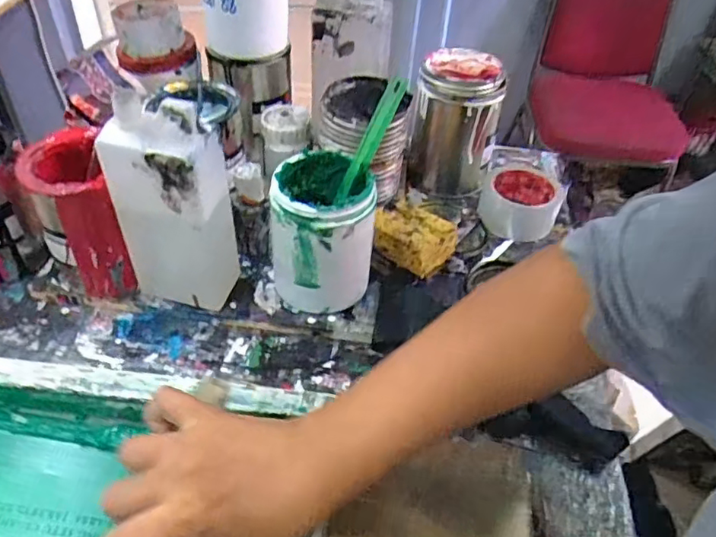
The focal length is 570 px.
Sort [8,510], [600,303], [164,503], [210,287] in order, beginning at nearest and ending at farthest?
[164,503] < [600,303] < [8,510] < [210,287]

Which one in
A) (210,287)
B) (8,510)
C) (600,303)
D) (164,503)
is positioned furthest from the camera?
(210,287)

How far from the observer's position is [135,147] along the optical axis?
0.470 meters

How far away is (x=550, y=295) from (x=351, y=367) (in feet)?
0.854

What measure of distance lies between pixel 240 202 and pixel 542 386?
1.212 feet

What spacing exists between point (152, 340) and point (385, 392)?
0.319m

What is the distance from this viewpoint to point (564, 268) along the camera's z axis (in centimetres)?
36.9

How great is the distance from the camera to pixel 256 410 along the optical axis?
0.466 m

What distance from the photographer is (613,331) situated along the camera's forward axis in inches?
14.48

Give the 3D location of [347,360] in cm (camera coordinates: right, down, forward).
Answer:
(-1.2, 9.3, 58.0)

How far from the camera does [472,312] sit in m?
0.370

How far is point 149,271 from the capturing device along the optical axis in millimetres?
569

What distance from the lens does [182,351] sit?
0.572m

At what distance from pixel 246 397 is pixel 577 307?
26.7 cm

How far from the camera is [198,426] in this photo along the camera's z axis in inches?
13.52

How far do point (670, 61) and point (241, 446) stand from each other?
2353 millimetres

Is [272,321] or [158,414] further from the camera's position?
[272,321]

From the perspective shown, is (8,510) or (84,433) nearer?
(8,510)

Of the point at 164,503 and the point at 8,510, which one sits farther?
the point at 8,510

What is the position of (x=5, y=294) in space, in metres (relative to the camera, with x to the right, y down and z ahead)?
(-0.397, 0.030, 0.615)

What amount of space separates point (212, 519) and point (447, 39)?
7.390 ft

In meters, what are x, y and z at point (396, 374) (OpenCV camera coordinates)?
(0.023, 0.067, 0.362)

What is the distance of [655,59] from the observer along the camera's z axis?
2212 millimetres
